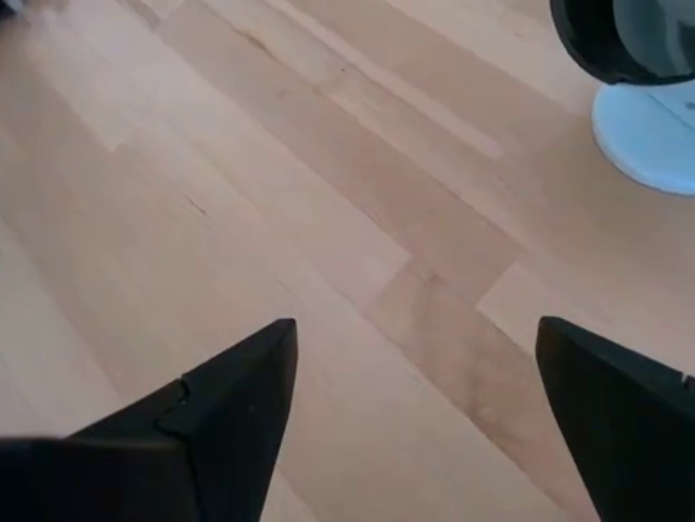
**Question:** How far is it from pixel (142, 144) over to pixel (411, 257) in millimeters? Number only.
**Answer:** 230

**Question:** Let me know the depth of pixel (132, 79). Use millimeters. Number only.
**Answer:** 400

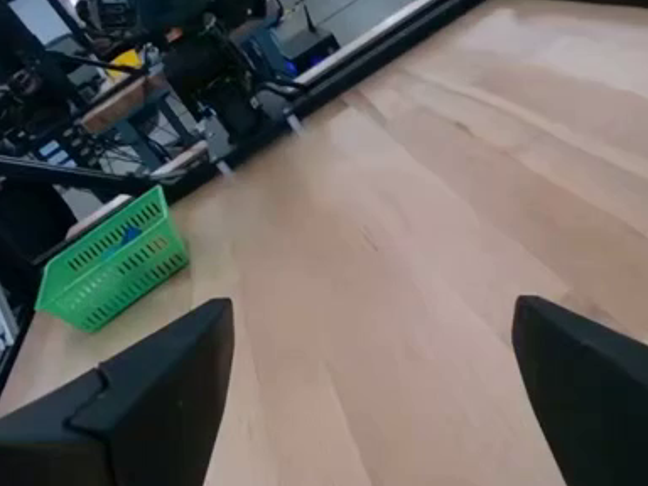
**Question:** How far is it from pixel (145, 480) over to pixel (223, 156) in millimeters? Number only.
**Answer:** 638

**Question:** Let me know the depth of pixel (439, 90). Use millimeters. Number only.
**Answer:** 558

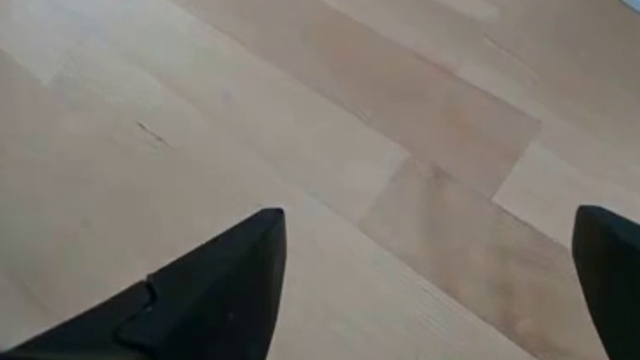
**Question:** How far is it from pixel (244, 327) over to pixel (475, 247) in millimeters? Number only.
**Answer:** 193

**Question:** Let me know the depth of pixel (39, 93). Use millimeters. Number only.
**Answer:** 390

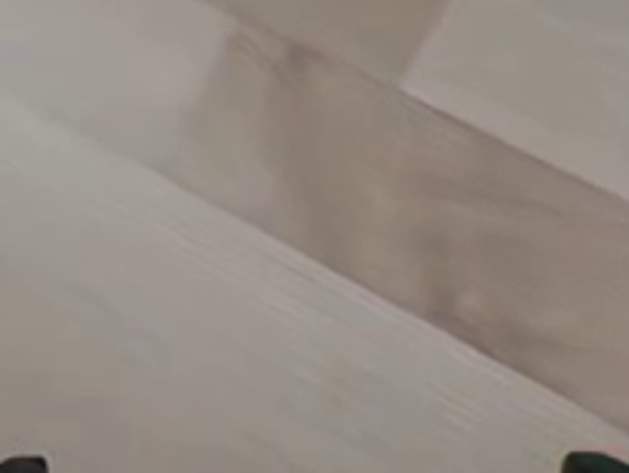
**Question:** How far is it from pixel (194, 456) over to pixel (329, 96) in millimeters? Number only.
**Answer:** 97

**Question:** Let me know the depth of pixel (161, 213). Use millimeters. Number only.
**Answer:** 262

